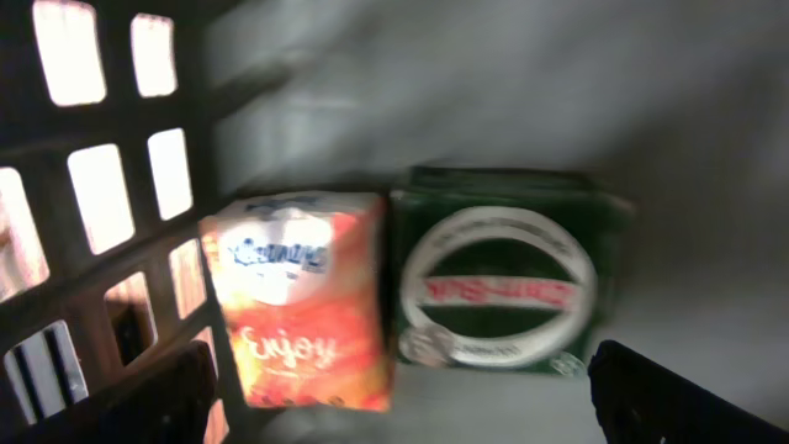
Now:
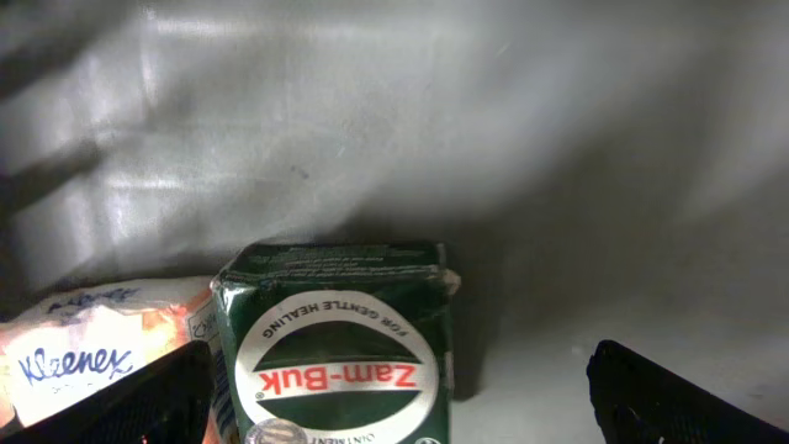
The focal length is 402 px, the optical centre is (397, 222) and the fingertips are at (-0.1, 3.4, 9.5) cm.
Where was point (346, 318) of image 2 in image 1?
[514, 235]
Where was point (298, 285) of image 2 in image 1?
[474, 200]
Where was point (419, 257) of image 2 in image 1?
[581, 185]
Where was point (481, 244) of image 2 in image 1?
[631, 182]
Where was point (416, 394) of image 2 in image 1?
[567, 314]
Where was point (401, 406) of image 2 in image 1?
[549, 324]
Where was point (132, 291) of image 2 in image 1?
[317, 198]
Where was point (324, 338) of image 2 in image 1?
[491, 253]
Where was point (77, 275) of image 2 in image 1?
[253, 185]
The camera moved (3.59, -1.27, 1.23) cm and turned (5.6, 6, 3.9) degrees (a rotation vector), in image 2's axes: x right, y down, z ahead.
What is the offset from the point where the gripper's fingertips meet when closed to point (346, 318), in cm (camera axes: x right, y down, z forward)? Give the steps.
In image 1: (514, 235)
Lens distortion: small
Corrected for the turn = (514, 235) rotated by (-5.6, -6, -3.9) degrees = (472, 267)
Shift in x = 472 - 346 = 126 px
Pixels from centre = 472 - 397 = 75 px
Depth = (focal length · move right - pixels from centre · move ahead) / shift = (402 · 3.59 - 75 · 1.23) / 126 = (1443.18 - 92.25) / 126 = 1350.93 / 126 = 10.7 cm
Right of the camera = (x - centre x) · depth / focal length = (346 - 397) · 10.7 / 402 = -1.4 cm
Down from the camera = (y - centre y) · depth / focal length = (318 - 222) · 10.7 / 402 = 2.6 cm
Offset = (right, down, depth) - fingertips = (-1.4, 2.6, 10.7) - (-0.1, 3.4, 9.5) = (-1.3, -0.8, 1.2) cm
Between the fingers? maybe
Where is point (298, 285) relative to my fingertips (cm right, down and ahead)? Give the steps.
In image 1: (474, 200)
Lens distortion: small
Corrected for the turn = (474, 200) rotated by (-5.6, -6, -3.9) degrees = (431, 236)
Shift in x = 431 - 298 = 133 px
Pixels from centre = 431 - 397 = 34 px
Depth = (focal length · move right - pixels from centre · move ahead) / shift = (402 · 3.59 - 34 · 1.23) / 133 = (1443.18 - 41.82) / 133 = 1401.36 / 133 = 10.5 cm
Right of the camera = (x - centre x) · depth / focal length = (298 - 397) · 10.5 / 402 = -2.6 cm
Down from the camera = (y - centre y) · depth / focal length = (285 - 222) · 10.5 / 402 = 1.6 cm
Offset = (right, down, depth) - fingertips = (-2.6, 1.6, 10.5) - (-0.1, 3.4, 9.5) = (-2.5, -1.8, 1.0) cm
Between the fingers? no
